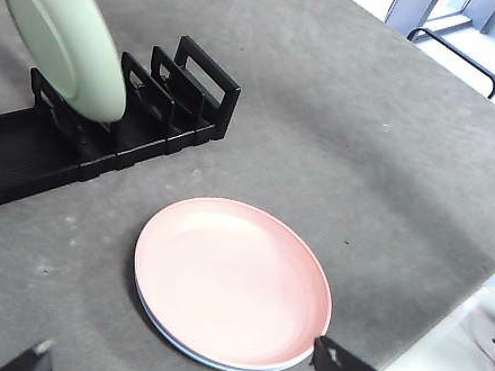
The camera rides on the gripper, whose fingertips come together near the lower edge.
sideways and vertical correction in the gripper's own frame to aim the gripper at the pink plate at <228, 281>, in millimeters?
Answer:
45 mm right, 161 mm down
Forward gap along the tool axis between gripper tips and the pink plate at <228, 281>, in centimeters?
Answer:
Approx. 36.9 cm
